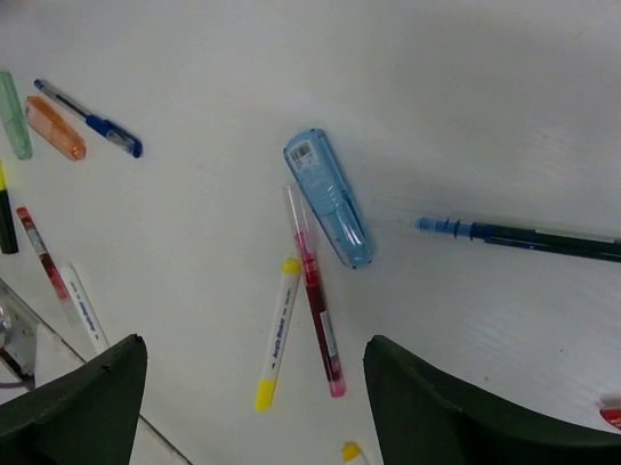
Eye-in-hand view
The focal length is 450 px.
If you covered the half of the photo that does show the blue pen @ x=114, y=133, which half would stay visible, left or right?
right

Would shifting the gripper slightly leftward, as seen by the camera, bring it nearer to the blue pen @ x=114, y=133?
yes

